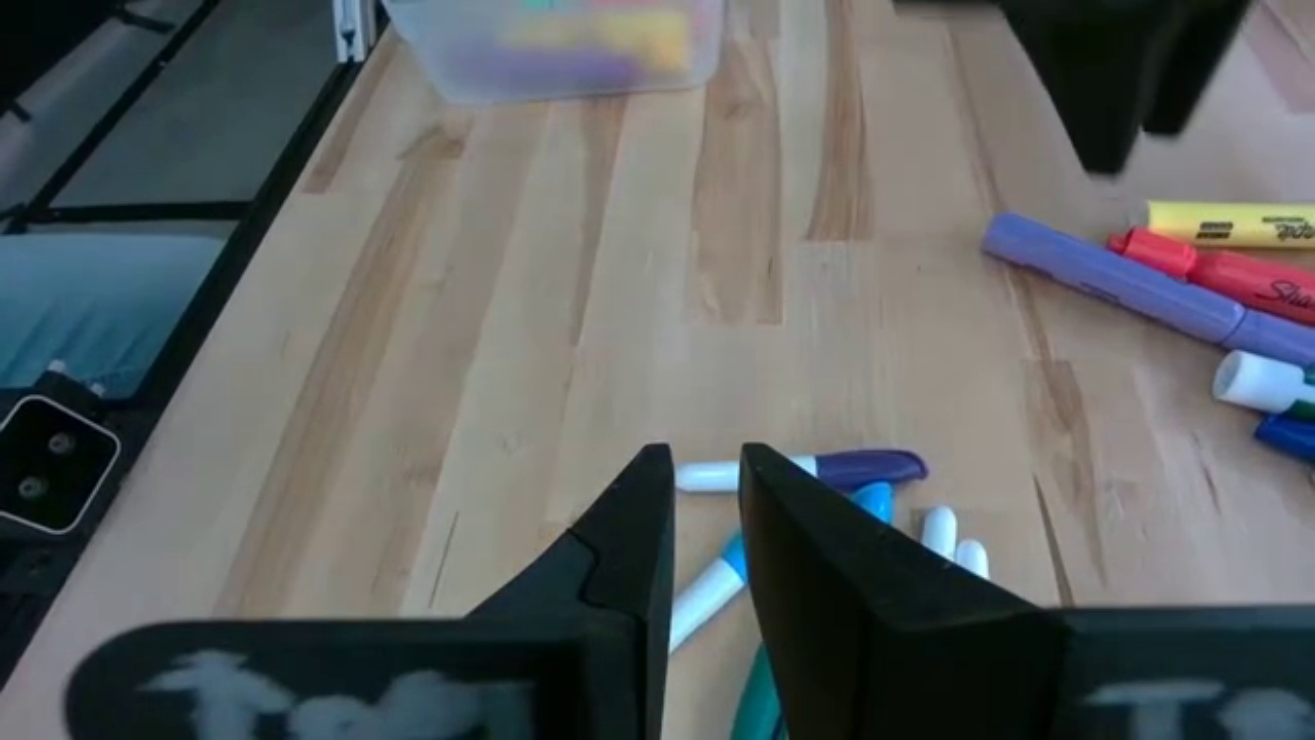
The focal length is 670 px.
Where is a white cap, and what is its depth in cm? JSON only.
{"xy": [1258, 381], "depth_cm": 22.9}
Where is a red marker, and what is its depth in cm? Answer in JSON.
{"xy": [1266, 286], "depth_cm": 25.0}
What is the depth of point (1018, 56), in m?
0.36
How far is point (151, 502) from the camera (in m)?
0.27
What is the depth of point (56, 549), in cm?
25.6
